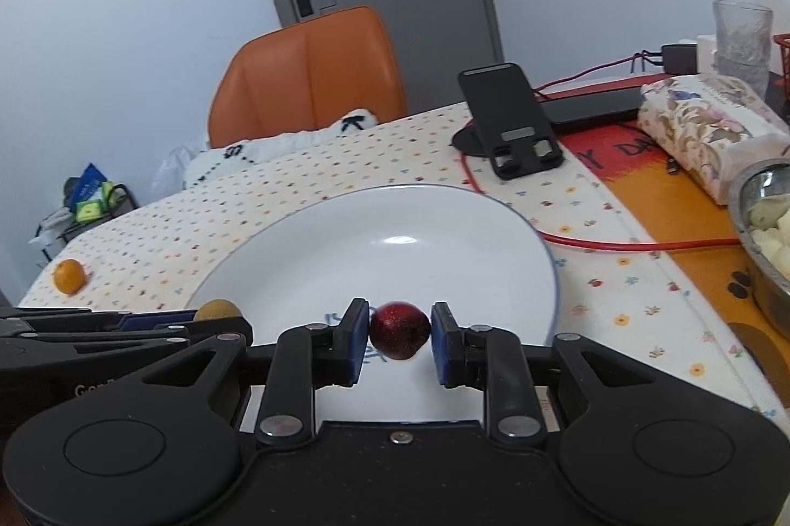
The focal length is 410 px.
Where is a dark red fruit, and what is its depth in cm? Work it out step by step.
Pixel: (400, 328)
Edge pixels: (380, 351), (416, 308)
Span in pixels = sqrt((416 - 380)^2 + (351 - 308)^2) = 56 px
True span ≈ 1.8 cm
Distance = focal length * true span / span in pixels = 410 * 1.8 / 56 = 13.2 cm
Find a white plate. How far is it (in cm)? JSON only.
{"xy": [421, 244], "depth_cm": 25.5}
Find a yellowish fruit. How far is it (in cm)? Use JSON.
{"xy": [70, 279], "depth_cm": 34.2}
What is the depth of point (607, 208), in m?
0.255
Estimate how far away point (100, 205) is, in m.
1.510
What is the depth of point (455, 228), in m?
0.246
